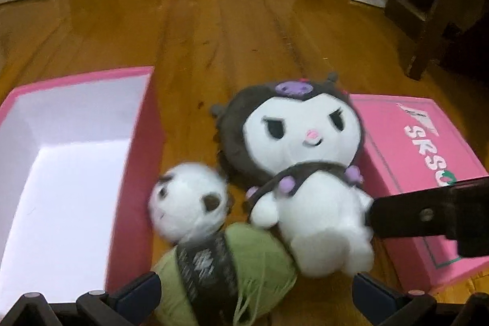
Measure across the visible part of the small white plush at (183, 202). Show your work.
True size: about 7.4 cm
Opposite edges: (149, 211), (227, 192)
Apparent size = sqrt((227 - 149)^2 + (211 - 192)^2) = 80 px
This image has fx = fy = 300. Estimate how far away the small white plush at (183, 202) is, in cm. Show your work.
Depth = focal length * true size / apparent size = 300 * 7.4 / 80 = 27.8 cm
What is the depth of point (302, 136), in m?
0.26
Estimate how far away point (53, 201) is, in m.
0.32
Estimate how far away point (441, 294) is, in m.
0.29
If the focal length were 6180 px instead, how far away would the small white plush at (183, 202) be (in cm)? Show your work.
Depth = focal length * true size / apparent size = 6180 * 7.4 / 80 = 571.6 cm
